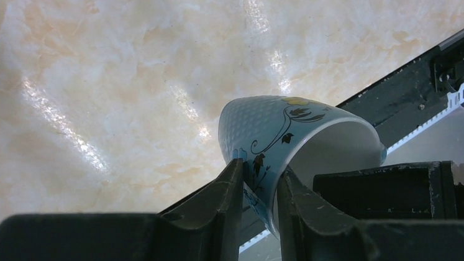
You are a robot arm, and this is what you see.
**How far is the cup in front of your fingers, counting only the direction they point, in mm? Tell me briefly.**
9 mm ahead.

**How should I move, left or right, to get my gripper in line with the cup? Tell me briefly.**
Right, I think.

